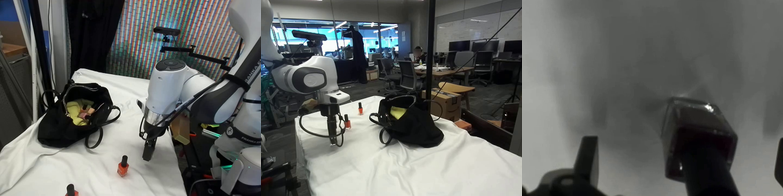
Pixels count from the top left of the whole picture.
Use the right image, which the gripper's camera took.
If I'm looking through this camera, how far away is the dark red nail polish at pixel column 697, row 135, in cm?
Looks like 14.4 centimetres.
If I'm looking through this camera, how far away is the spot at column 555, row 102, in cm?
Looks like 18.2 centimetres.
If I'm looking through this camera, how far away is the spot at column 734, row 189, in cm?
Looks like 11.0 centimetres.
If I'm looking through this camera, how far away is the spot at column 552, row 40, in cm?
Looks like 17.3 centimetres.
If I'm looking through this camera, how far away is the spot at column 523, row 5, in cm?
Looks like 16.8 centimetres.
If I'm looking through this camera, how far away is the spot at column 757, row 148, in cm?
Looks like 19.1 centimetres.
